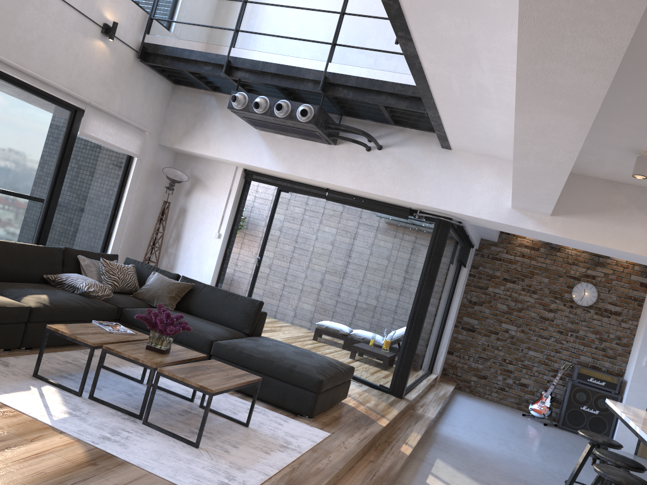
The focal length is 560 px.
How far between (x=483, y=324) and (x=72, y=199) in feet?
20.4

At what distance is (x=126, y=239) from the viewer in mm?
6719

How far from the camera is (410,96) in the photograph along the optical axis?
5.14m

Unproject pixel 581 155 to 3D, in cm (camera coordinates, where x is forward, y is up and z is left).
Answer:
(468, 80, -216)

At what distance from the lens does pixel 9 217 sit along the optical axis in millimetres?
5239

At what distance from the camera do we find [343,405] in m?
5.15

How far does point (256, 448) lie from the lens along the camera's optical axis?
349cm

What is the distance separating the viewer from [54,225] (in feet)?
18.9

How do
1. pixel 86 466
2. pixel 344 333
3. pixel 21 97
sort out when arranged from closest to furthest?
pixel 86 466, pixel 21 97, pixel 344 333

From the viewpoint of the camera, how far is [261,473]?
3130 millimetres

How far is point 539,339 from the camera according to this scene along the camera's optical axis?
859 cm

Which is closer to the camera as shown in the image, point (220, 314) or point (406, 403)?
point (220, 314)

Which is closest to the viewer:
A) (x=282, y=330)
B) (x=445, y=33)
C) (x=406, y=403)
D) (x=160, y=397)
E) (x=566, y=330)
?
(x=445, y=33)

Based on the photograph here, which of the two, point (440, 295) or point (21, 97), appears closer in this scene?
point (21, 97)

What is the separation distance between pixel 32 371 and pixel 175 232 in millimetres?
3494

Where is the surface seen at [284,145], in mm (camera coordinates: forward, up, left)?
(6281, 1184, 436)

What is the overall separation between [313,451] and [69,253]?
10.2ft

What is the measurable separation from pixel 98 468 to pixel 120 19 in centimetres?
472

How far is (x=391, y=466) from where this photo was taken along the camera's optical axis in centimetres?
416

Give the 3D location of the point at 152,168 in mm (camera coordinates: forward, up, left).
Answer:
(6838, 1004, 2086)

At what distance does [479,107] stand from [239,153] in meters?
3.09

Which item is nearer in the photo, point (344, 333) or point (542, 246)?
point (344, 333)

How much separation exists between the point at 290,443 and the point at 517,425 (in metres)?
4.71
